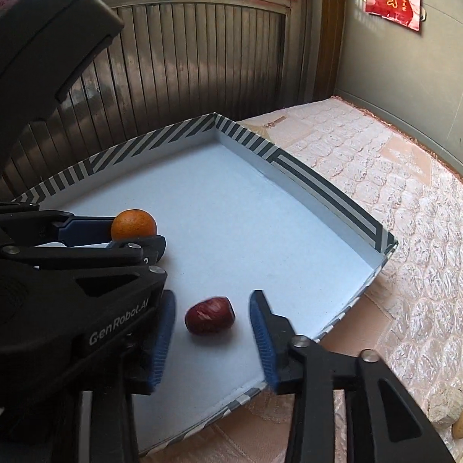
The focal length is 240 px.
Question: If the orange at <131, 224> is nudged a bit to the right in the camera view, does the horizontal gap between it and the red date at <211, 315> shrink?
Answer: yes

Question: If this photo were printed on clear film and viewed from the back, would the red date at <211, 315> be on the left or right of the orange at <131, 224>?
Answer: left

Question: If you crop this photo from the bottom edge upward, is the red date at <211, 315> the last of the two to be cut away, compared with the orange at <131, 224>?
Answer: no

